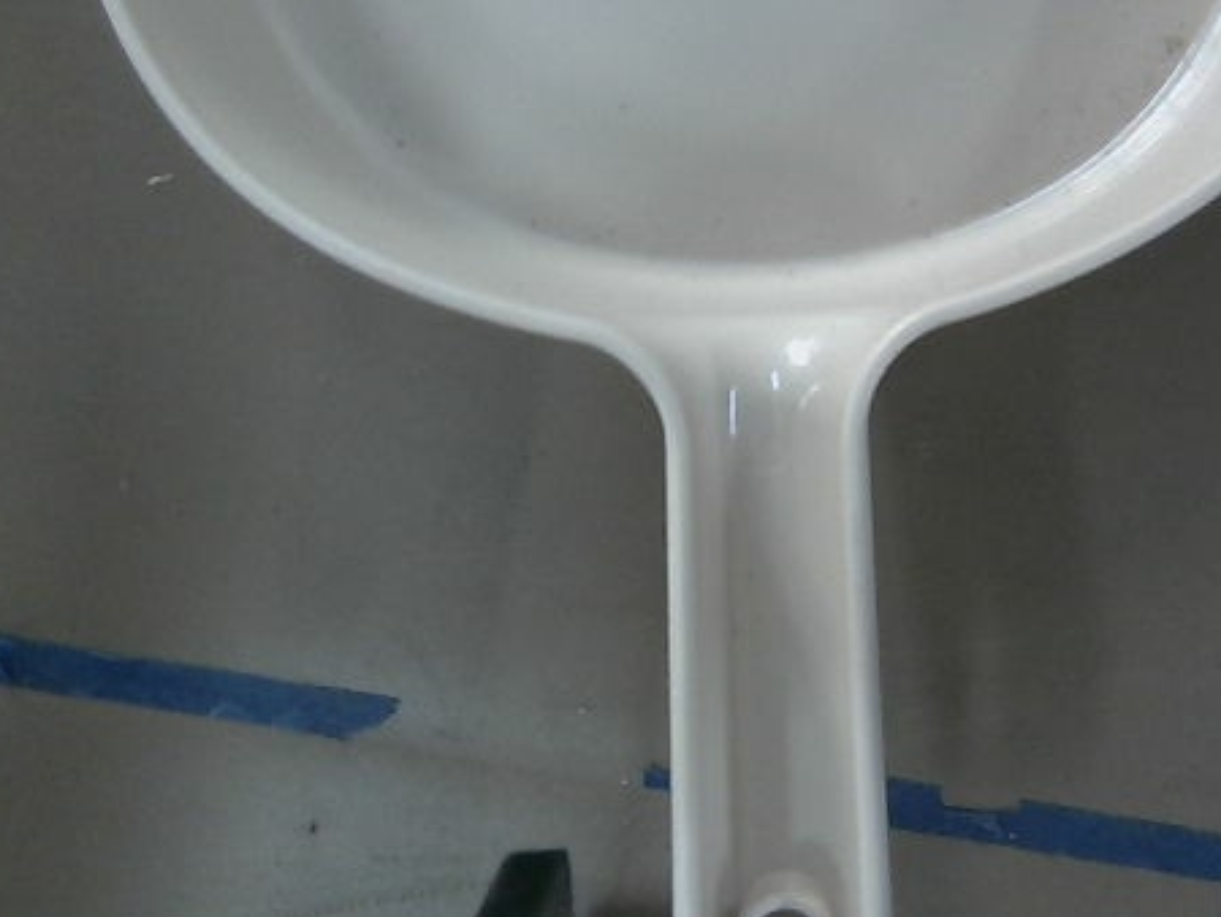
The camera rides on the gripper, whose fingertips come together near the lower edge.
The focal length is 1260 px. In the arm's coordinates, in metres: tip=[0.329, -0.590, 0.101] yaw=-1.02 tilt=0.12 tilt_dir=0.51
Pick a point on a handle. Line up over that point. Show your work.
Handle: at (777, 720)
Going straight down, the gripper lands at: (880, 838)
Offset right in the image ≈ -0.015 m
Offset up in the image ≈ 0.016 m
Image right, in the arm's axes = (cos(yaw), sin(yaw)) = (cos(-1.02), sin(-1.02)) = (0.523, -0.852)
Image up, in the arm's axes = (-sin(yaw), cos(yaw)) = (0.852, 0.523)
Move = offset right * image right + offset up * image up = -0.015 * (0.523, -0.852) + 0.016 * (0.852, 0.523) = (0.006, 0.021) m
New position = tip + move = (0.329, -0.590) + (0.006, 0.021) = (0.335, -0.569) m
Distance to move = sqrt(0.006^2 + 0.021^2) = 0.022 m
Lined up already (within 0.02 m)? 0.022 >= 0.02, so no
